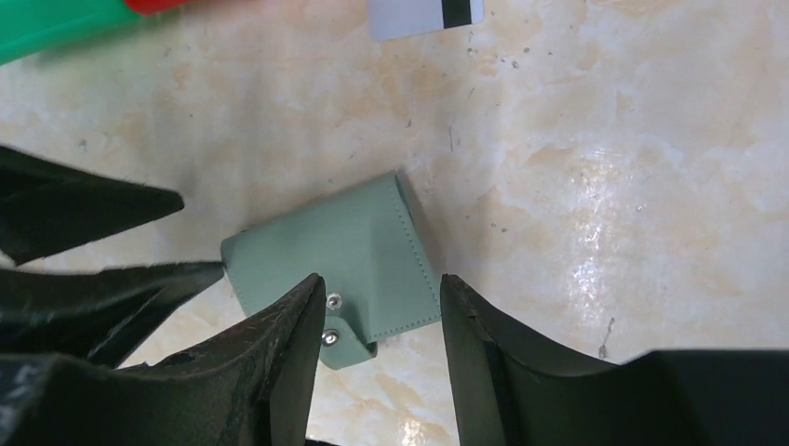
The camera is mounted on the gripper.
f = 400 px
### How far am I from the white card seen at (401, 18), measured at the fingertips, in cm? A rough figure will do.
13 cm.

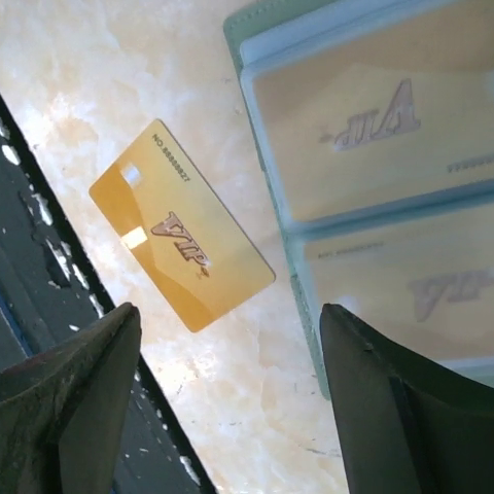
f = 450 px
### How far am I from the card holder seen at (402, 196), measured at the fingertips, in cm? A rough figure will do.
7 cm.

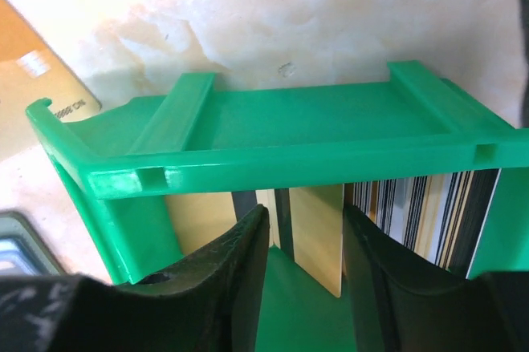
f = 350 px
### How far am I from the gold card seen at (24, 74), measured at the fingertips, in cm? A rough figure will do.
13 cm.

